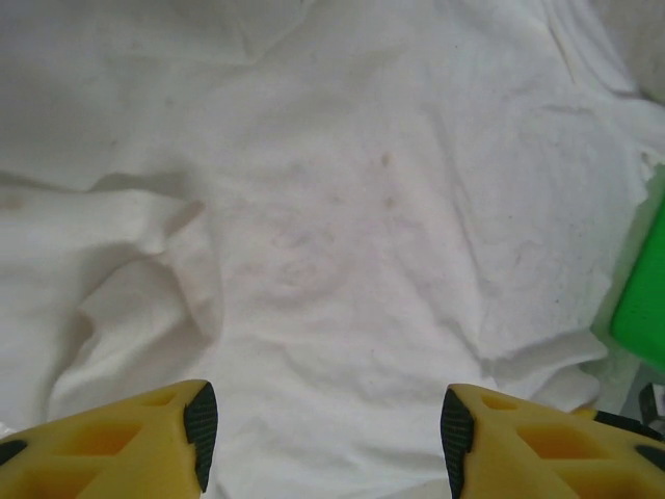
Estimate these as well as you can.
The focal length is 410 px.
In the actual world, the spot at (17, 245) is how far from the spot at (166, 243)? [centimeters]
About 5.1 centimeters.
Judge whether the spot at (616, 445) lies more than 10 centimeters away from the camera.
No.
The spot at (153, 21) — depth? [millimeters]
About 149 millimeters.
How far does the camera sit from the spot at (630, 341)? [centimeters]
About 50.5 centimeters.
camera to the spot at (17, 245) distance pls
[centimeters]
About 14.2 centimeters.
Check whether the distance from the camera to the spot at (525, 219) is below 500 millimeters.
Yes.
